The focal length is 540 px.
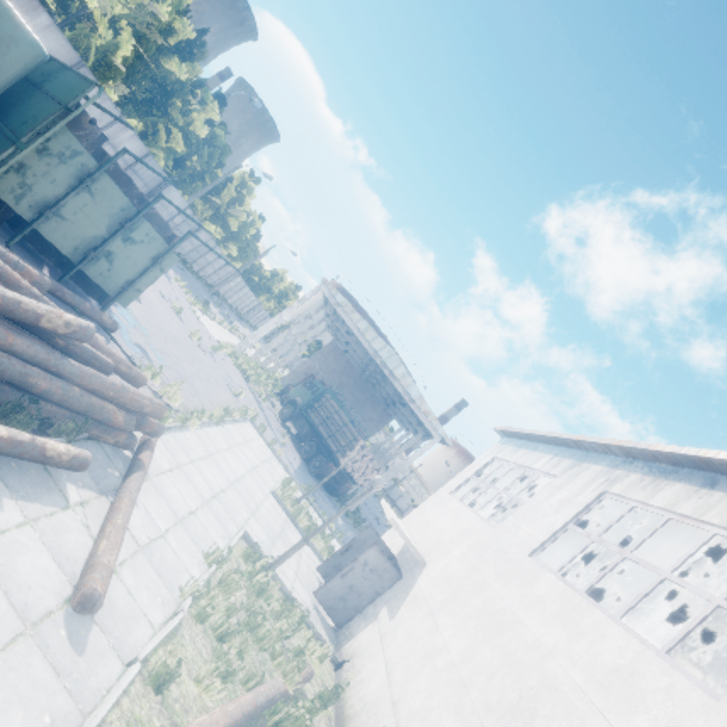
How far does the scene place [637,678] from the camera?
6769mm

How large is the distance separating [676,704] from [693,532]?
7.37 meters

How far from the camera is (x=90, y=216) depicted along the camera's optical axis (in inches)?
493

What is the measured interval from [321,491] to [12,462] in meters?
25.9

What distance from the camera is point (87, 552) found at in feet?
23.1

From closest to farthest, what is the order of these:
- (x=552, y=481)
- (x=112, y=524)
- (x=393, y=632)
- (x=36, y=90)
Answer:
(x=112, y=524), (x=36, y=90), (x=393, y=632), (x=552, y=481)

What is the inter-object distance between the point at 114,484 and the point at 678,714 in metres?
8.08

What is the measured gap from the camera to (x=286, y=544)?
1644 centimetres

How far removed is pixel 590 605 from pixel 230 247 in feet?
196

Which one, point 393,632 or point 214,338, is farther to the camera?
point 214,338

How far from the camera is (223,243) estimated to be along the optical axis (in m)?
63.8

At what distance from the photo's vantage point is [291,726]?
354 inches

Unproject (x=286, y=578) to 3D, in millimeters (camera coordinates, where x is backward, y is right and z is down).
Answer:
(-14166, -1989, 5403)

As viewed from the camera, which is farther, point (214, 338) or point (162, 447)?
point (214, 338)

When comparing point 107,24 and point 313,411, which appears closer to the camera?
point 107,24

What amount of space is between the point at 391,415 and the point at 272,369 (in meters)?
13.4

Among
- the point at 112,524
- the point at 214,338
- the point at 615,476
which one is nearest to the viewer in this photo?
the point at 112,524

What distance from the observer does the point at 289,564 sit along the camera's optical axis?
15297 mm

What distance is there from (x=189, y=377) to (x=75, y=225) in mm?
8162

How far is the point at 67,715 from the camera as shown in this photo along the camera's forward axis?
202 inches

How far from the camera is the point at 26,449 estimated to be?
6.59m

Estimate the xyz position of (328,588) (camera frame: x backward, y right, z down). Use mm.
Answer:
(-15053, -965, 6000)

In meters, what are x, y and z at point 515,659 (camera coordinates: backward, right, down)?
(-8.68, 2.31, 4.50)
